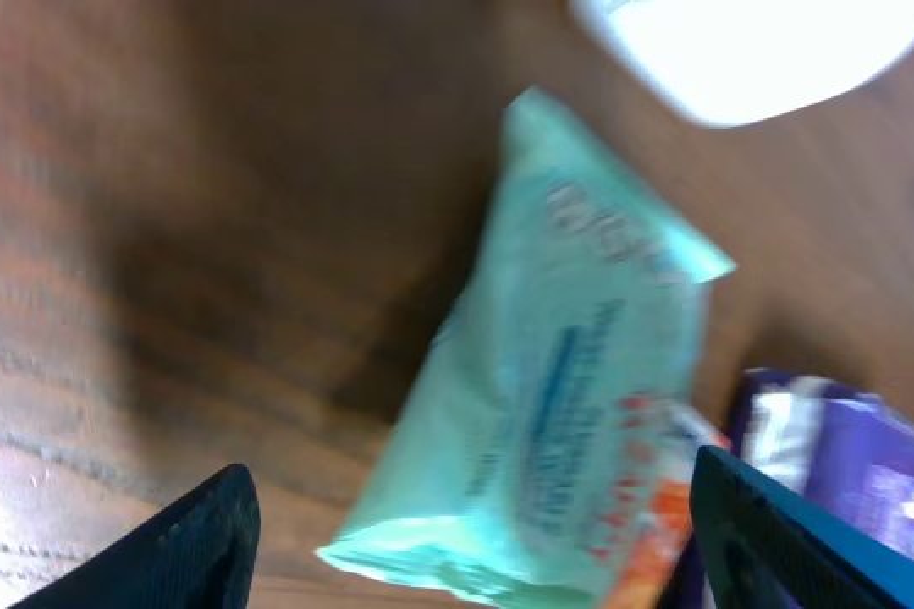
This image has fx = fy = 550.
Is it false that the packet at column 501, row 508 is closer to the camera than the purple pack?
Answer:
no
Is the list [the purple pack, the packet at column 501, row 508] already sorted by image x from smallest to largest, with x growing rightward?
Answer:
no
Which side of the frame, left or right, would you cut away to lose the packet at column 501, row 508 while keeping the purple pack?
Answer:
left
